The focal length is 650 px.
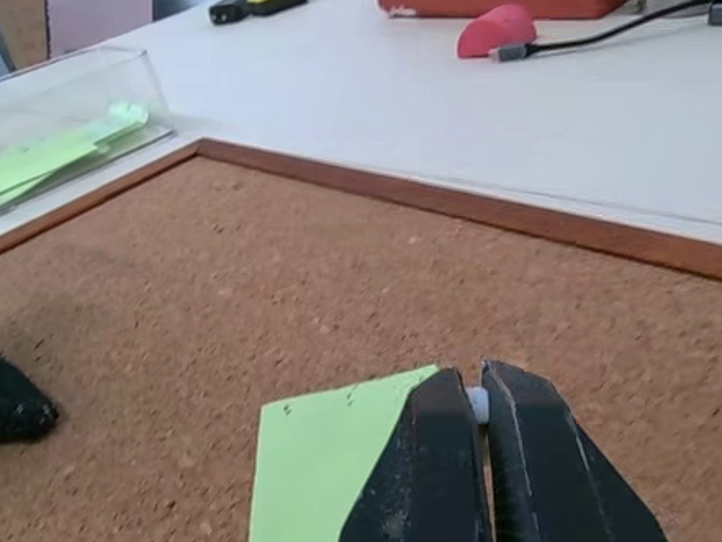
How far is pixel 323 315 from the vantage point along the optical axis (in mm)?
220

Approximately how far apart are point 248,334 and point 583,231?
12.3 centimetres

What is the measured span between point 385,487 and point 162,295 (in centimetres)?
20.2

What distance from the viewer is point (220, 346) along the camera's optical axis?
218mm

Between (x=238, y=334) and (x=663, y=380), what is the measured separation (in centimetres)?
13.5

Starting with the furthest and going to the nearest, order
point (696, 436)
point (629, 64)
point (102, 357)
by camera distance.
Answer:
point (629, 64) > point (102, 357) > point (696, 436)

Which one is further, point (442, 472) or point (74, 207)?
point (74, 207)

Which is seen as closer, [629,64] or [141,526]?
[141,526]

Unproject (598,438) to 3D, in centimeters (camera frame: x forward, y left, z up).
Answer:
(14.9, -5.7, -4.0)

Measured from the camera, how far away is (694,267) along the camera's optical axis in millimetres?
195

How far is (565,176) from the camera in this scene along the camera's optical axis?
282mm

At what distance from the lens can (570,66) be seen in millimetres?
405

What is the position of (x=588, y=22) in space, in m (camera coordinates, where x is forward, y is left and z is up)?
(0.477, -0.169, 0.184)

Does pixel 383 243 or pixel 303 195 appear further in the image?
pixel 303 195

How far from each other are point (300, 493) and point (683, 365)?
105 millimetres

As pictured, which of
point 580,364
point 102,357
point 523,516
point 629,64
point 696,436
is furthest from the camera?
point 629,64

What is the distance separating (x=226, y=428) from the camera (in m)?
0.183

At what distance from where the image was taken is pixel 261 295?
23.9 cm

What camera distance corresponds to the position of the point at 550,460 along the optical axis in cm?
6.9

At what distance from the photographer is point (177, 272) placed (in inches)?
10.55

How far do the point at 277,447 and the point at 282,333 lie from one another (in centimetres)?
5.3

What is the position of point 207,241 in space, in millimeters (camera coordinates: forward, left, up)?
(288, 66, 12)

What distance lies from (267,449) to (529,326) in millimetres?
84
